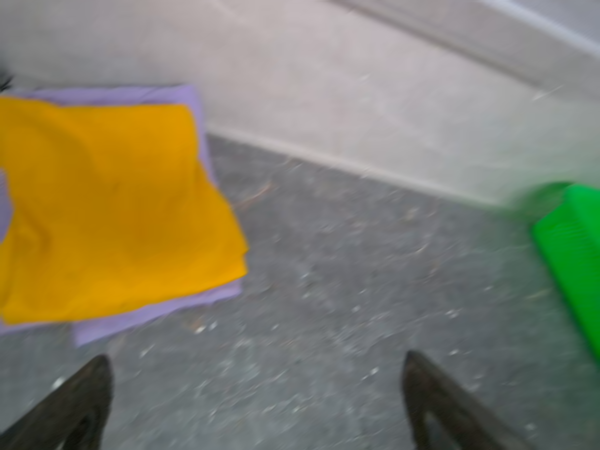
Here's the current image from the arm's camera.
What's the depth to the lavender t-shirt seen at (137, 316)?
28.3cm.
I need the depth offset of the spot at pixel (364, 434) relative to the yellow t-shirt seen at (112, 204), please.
7.5cm.
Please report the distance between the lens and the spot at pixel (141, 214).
27.4cm.
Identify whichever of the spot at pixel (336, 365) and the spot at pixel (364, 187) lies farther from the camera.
The spot at pixel (364, 187).
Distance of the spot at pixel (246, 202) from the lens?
40.8cm.
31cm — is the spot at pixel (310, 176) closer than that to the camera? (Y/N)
N.
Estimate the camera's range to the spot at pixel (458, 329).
46.6cm.
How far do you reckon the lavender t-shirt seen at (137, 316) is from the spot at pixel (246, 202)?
19.3cm.
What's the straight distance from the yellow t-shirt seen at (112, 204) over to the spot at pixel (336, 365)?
29.7cm.
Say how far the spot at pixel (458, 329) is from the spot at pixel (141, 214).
45.2cm.
